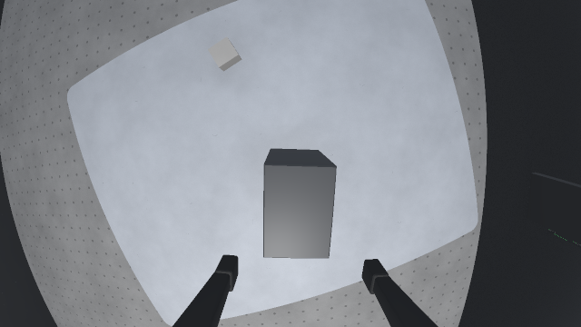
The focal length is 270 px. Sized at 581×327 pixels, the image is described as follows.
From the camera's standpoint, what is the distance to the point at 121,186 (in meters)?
0.276

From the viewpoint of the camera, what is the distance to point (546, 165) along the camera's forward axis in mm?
1145

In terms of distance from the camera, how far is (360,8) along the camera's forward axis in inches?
9.92

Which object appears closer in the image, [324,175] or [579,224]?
[324,175]

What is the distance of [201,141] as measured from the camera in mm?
271

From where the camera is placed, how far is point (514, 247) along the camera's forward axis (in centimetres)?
122.2

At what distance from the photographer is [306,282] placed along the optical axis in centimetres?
30.1

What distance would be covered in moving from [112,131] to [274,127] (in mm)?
189

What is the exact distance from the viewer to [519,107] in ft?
3.559

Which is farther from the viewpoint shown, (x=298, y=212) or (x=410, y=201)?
(x=410, y=201)

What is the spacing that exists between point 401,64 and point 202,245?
0.298 metres

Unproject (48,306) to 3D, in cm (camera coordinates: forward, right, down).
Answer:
(30.8, -44.2, 26.1)

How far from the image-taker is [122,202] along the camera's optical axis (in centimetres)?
27.9

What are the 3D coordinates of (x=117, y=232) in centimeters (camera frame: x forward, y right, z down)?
(28.5, -21.5, 8.5)

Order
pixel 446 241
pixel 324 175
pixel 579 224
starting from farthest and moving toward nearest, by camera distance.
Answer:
1. pixel 579 224
2. pixel 446 241
3. pixel 324 175

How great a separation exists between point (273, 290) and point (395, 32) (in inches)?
12.79

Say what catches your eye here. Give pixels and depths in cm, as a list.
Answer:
- box (298, 203): 18.3 cm
- block (224, 54): 23.6 cm

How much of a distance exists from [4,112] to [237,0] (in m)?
0.404
